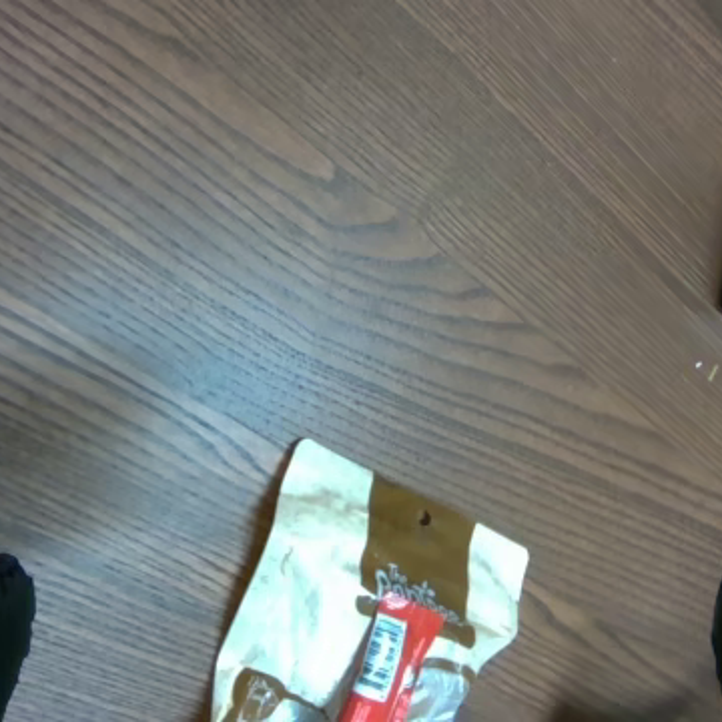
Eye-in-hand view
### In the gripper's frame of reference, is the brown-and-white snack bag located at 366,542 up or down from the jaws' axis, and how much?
Shift 5.0 inches down.

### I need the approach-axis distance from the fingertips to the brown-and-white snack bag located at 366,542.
6.0 inches or so.

